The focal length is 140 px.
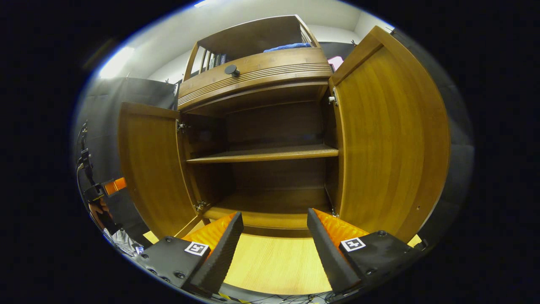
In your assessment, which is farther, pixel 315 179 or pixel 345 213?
pixel 315 179

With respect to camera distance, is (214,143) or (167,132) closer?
(167,132)

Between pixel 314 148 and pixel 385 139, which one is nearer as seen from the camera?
pixel 385 139

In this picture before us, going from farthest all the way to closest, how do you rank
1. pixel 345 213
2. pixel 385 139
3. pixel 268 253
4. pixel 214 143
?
pixel 214 143 > pixel 268 253 > pixel 345 213 > pixel 385 139

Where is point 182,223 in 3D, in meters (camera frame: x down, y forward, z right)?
(0.317, 0.392, -0.361)

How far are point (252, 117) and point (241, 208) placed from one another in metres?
0.542

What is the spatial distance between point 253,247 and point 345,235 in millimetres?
492

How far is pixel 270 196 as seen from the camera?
0.685m

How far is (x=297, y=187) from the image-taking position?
73.7 centimetres

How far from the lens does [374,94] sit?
127 mm

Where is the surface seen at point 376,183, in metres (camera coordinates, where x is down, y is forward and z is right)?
(0.049, 0.156, 0.161)

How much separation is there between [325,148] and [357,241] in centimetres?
38.3

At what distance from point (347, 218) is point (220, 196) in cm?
62.8

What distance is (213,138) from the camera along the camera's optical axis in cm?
65.3

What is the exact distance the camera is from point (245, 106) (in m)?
0.609

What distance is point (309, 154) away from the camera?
1.119 feet

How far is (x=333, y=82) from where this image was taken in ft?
0.857

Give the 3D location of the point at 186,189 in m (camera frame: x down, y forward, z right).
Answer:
(0.158, 0.459, -0.348)

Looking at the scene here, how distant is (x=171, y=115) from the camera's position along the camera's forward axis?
1.289ft

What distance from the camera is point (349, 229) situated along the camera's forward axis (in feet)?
0.273

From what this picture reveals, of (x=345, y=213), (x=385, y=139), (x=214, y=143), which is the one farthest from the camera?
(x=214, y=143)

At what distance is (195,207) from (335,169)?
0.583 meters

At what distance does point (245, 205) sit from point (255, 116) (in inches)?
20.93
